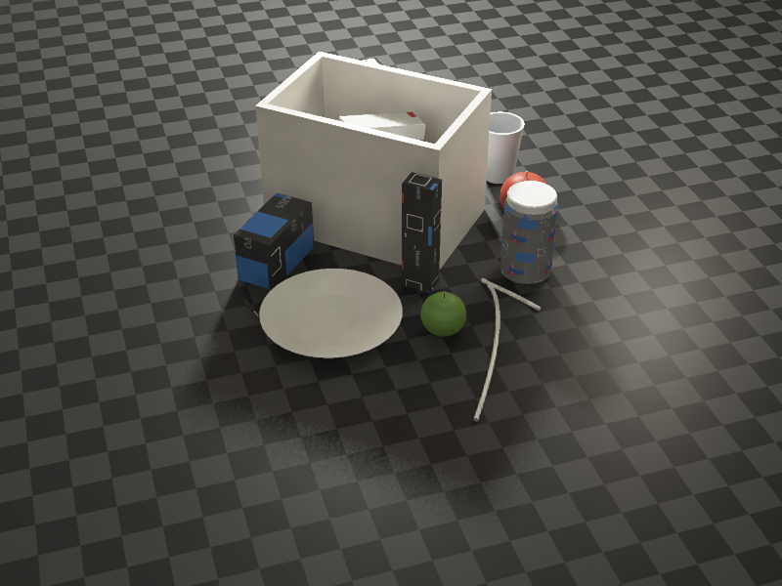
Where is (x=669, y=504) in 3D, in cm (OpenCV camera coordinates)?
(33.6, 25.6, 140.2)

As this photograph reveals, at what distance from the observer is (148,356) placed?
1.618 m

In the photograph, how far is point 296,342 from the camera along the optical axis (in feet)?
5.337

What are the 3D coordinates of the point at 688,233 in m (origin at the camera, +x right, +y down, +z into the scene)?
(0.476, -0.094, 1.853)

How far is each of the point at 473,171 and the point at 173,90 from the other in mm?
728

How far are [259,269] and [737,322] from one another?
702 mm

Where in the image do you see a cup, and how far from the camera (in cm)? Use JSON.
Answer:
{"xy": [503, 146], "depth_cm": 191.6}

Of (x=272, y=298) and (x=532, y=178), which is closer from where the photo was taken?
(x=272, y=298)

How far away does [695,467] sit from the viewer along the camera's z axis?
145.1 cm

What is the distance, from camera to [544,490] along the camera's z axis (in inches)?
55.90

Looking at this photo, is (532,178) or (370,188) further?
(532,178)

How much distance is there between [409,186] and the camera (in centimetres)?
163.4

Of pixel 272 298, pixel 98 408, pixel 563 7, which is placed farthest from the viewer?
pixel 563 7

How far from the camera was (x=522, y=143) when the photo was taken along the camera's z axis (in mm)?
2078

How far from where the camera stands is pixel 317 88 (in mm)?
1879

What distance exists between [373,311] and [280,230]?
18.4cm

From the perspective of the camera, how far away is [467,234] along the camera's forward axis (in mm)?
1852

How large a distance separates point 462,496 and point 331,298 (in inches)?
16.71
